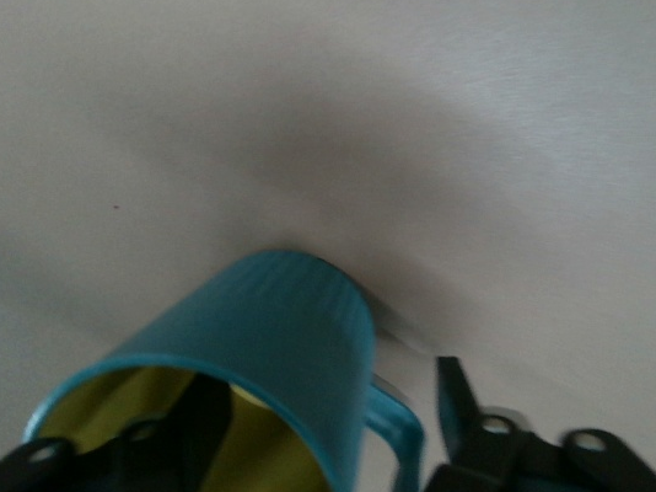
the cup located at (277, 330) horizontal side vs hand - Left.
